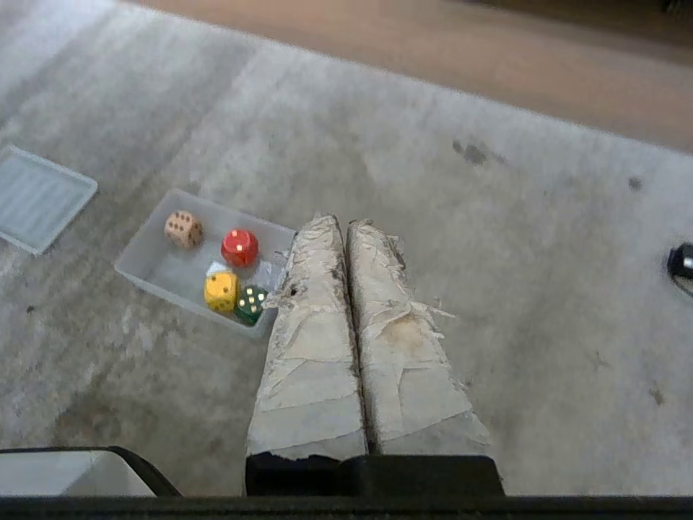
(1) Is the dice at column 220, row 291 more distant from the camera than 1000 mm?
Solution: no
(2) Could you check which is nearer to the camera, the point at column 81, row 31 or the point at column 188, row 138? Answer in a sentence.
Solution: The point at column 188, row 138 is nearer.
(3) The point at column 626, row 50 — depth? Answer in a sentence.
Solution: That's 1061 mm.
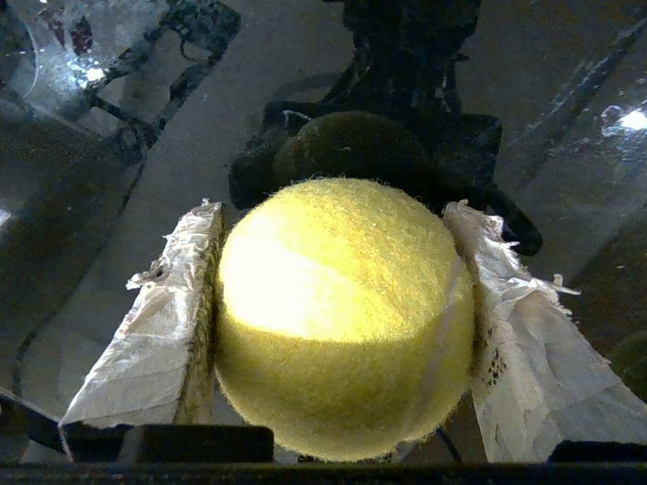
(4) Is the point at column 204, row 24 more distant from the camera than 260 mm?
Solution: no
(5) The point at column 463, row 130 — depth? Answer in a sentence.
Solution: That's 120 mm.
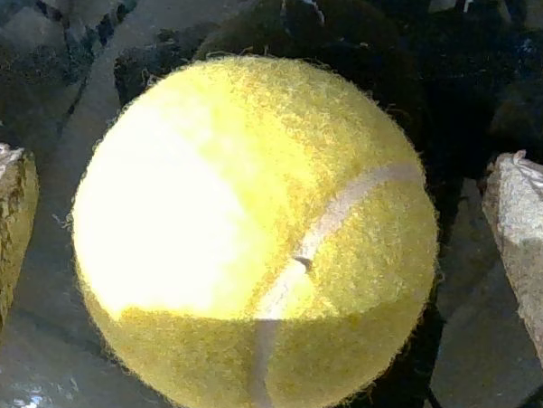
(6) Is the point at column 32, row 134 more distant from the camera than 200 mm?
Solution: no
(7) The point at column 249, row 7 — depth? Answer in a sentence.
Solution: That's 130 mm.
